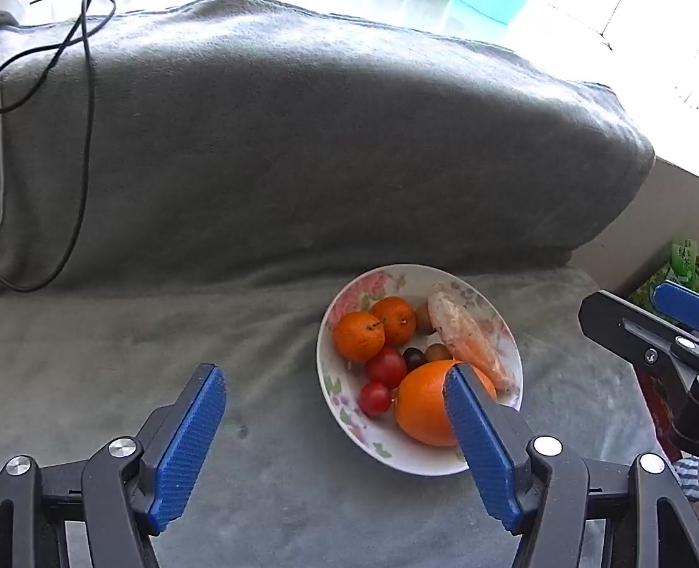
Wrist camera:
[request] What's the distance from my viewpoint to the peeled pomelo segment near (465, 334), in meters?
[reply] About 0.284m
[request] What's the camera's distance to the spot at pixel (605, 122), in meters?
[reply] About 0.295m
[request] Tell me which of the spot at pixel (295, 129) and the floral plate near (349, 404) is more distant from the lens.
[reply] The floral plate near (349, 404)
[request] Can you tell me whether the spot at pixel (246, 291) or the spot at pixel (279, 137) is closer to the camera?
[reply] The spot at pixel (279, 137)
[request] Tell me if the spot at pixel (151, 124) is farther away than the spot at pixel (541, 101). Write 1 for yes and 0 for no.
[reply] 0
